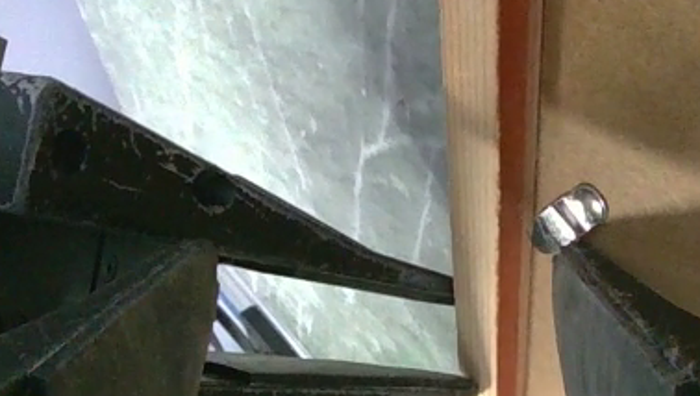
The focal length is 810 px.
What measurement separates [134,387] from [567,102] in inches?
3.03

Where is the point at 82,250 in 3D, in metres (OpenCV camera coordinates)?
(-0.049, 0.010, 0.154)

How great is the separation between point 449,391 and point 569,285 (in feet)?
0.231

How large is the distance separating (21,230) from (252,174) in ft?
0.720

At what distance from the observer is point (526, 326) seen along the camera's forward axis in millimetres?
178

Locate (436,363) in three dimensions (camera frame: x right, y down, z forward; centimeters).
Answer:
(3.0, 5.7, 27.9)

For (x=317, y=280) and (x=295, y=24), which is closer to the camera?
(x=317, y=280)

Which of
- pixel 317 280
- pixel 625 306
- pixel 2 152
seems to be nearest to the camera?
pixel 625 306

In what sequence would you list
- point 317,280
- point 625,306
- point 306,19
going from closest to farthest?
point 625,306 < point 317,280 < point 306,19

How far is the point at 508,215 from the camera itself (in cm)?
15.0

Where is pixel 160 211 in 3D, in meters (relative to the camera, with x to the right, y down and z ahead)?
(-0.034, 0.002, 0.149)

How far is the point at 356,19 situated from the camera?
19.9cm

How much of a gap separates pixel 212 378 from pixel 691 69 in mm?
107

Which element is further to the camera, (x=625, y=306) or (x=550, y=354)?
(x=550, y=354)

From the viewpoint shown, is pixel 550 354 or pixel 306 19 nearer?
pixel 550 354

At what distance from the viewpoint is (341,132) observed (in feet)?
0.805

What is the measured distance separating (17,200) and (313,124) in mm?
146

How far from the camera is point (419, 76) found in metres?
0.188

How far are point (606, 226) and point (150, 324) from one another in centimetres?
7.4

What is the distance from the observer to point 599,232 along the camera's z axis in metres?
0.136

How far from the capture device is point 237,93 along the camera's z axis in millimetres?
318

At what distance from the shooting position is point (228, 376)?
0.543 ft

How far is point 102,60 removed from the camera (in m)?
0.552
